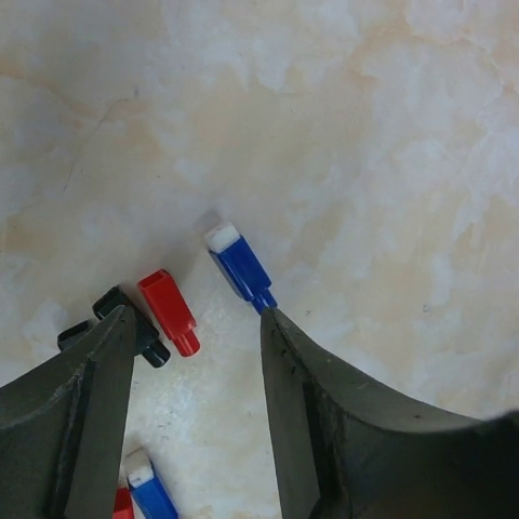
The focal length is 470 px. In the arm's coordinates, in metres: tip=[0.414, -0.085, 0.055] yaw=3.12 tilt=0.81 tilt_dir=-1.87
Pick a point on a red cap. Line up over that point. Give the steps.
Red cap: at (169, 311)
Spot straight below the gripper: (177, 304)
Gap right in the image ~ -0.003 m
Gap up in the image ~ -0.002 m
Image right, in the arm's axes = (cos(yaw), sin(yaw)) = (cos(3.12), sin(3.12)) = (-1.000, 0.022)
Image up, in the arm's axes = (-sin(yaw), cos(yaw)) = (-0.022, -1.000)
Move = gap right * image right + gap up * image up = -0.003 * (-1.000, 0.022) + (-0.002) * (-0.022, -1.000) = (0.003, 0.002) m
Target = tip + move = (0.414, -0.085) + (0.003, 0.002) = (0.417, -0.083) m
Length of the move = sqrt(0.003**2 + 0.002**2) = 0.004 m
Lined up already (within 0.02 m)? 0.004 < 0.02, so yes
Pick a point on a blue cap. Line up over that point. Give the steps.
Blue cap: at (239, 266)
Spot straight below the gripper: (177, 304)
Gap right in the image ~ 0.025 m
Gap up in the image ~ 0.014 m
Image right, in the arm's axes = (cos(yaw), sin(yaw)) = (cos(3.12), sin(3.12)) = (-1.000, 0.022)
Image up, in the arm's axes = (-sin(yaw), cos(yaw)) = (-0.022, -1.000)
Move = gap right * image right + gap up * image up = 0.025 * (-1.000, 0.022) + 0.014 * (-0.022, -1.000) = (-0.025, -0.013) m
Target = tip + move = (0.414, -0.085) + (-0.025, -0.013) = (0.389, -0.098) m
Length of the move = sqrt((-0.025)**2 + (-0.013)**2) = 0.028 m
Lined up already (within 0.02 m)? 0.028 >= 0.02, so no
